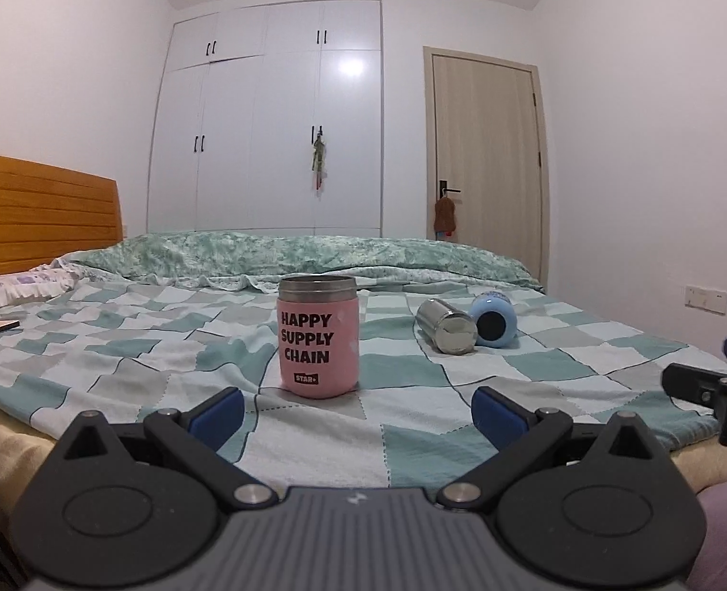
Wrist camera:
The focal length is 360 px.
Can you measure pixel (188,160) to pixel (495,162) in m? No need to be exact. Roughly 2.1 m.
Given pixel (250,247) and pixel (304,204), return the one closer to the camera. Pixel (250,247) is closer.
what depth is pixel (354,124) at
(Unit: m) No need to be exact. Around 2.2 m.
Measure how far pixel (250,247) and pixel (354,124) are from each other. (Unit: m) No need to be exact. Around 1.4 m.
In this picture, how far from the camera is pixel (417,276) in m? No need to be exact. 1.1 m or so.
From this vantage point, how far off is pixel (435,314) in m? No need to be exact. Roughly 0.5 m.
need distance pixel (304,204) to pixel (435,314)
(Unit: m) No need to be exact. ~1.9 m
Estimate the distance between the camera and pixel (188,160). (Unit: m) No need to be exact. 2.2 m, roughly.
